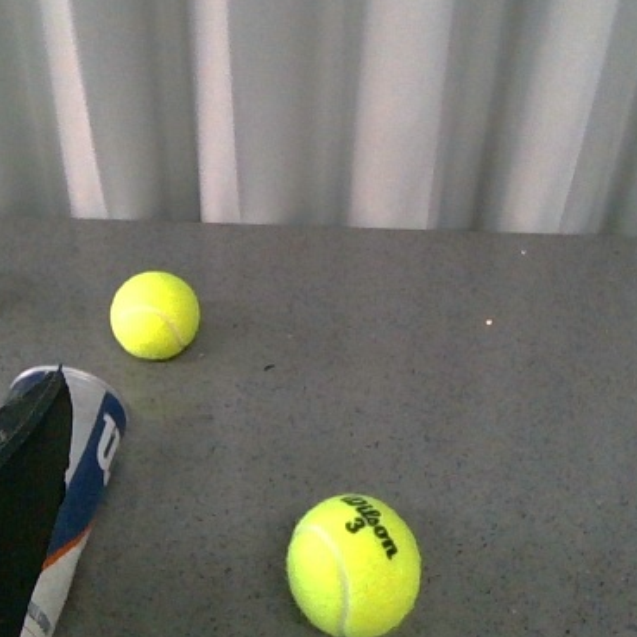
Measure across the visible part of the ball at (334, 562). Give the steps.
True span ≈ 6.7 cm
Edge pixels: (286, 551), (419, 582)
Span in pixels = sqrt((419 - 286)^2 + (582 - 551)^2) = 137 px
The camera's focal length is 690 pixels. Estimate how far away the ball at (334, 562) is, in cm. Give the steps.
Depth = focal length * true span / span in pixels = 690 * 6.7 / 137 = 33.7 cm
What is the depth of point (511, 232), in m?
0.729
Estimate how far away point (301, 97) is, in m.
0.677
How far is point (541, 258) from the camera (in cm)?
68.1
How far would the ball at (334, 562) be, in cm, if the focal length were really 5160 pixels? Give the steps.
Depth = focal length * true span / span in pixels = 5160 * 6.7 / 137 = 252.4 cm
